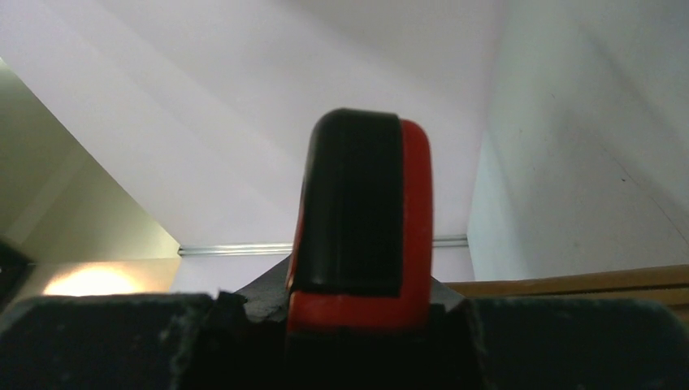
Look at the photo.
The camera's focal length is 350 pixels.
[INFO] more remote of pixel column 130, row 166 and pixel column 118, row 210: Pixel column 118, row 210
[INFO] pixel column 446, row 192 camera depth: 35.0 inches
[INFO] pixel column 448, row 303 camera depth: 2.9 inches
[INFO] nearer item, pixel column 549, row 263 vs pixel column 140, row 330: Pixel column 140, row 330
